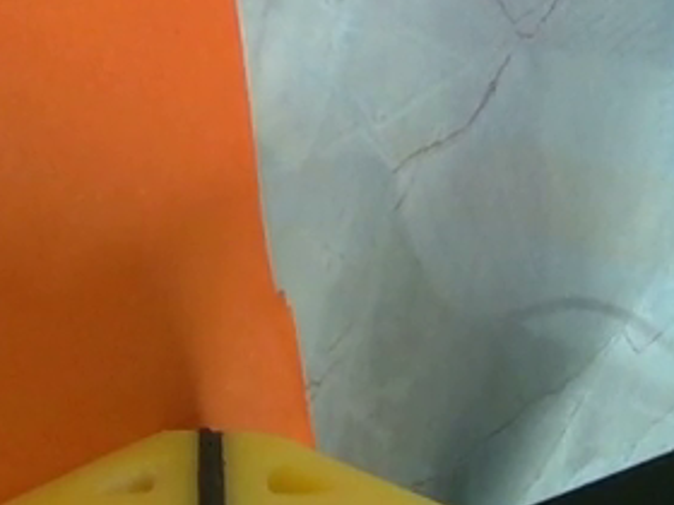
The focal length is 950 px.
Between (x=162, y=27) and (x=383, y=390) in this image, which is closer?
(x=162, y=27)

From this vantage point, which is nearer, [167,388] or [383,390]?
[167,388]

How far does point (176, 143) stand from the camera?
8.2cm

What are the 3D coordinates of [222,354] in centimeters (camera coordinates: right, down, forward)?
(-1.2, 1.0, 9.6)

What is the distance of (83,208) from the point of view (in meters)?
0.075

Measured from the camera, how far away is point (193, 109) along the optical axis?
8.3cm

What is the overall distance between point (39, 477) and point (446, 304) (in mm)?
71

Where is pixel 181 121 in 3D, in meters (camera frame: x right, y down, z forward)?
(-0.014, -0.012, 0.082)

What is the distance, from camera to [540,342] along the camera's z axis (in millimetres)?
168

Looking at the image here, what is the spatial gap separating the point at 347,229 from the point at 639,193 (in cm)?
9.8

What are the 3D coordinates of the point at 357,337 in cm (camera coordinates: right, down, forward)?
(0.2, 1.0, 11.9)

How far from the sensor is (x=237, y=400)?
9.9 centimetres

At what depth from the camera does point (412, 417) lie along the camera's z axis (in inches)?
5.38

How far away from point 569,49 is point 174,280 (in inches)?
3.38

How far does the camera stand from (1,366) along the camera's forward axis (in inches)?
2.86

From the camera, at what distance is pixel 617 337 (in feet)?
0.660

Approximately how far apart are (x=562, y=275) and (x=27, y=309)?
0.373ft

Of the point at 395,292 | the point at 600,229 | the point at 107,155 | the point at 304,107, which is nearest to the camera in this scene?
the point at 107,155

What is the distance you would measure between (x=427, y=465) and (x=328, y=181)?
0.056m

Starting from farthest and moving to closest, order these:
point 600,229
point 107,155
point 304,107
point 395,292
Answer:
point 600,229 → point 395,292 → point 304,107 → point 107,155

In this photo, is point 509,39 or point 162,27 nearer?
point 162,27

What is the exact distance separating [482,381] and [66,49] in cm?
9.9

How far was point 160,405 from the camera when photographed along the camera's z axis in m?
0.089
